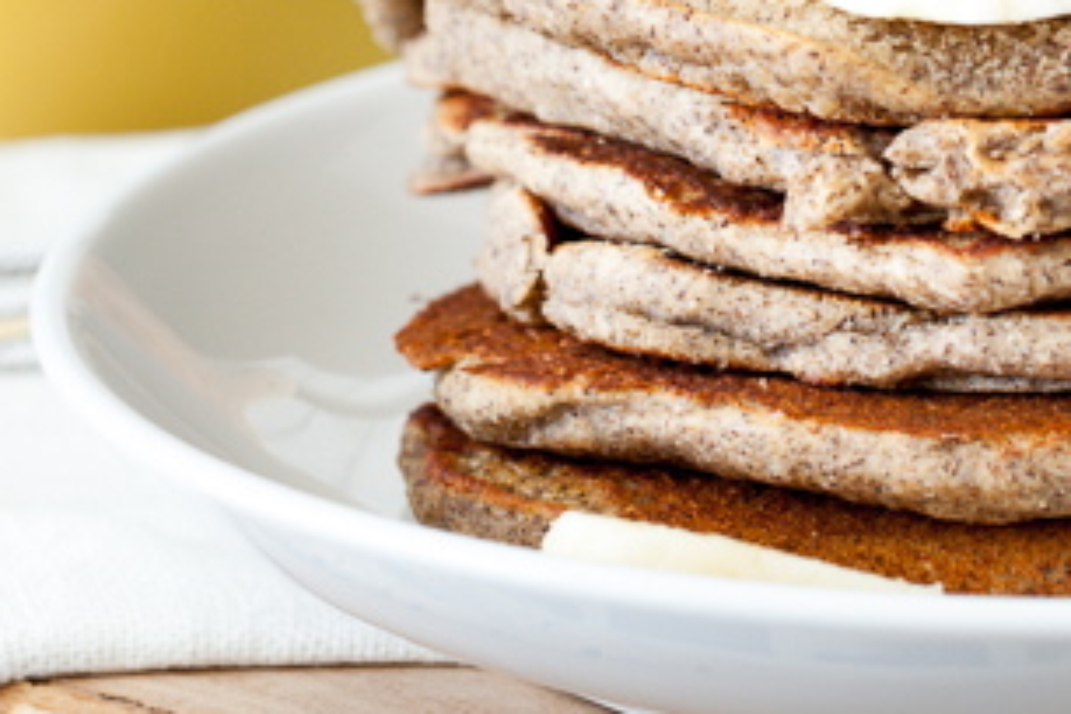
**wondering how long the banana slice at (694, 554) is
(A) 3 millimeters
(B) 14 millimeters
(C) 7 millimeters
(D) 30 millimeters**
D

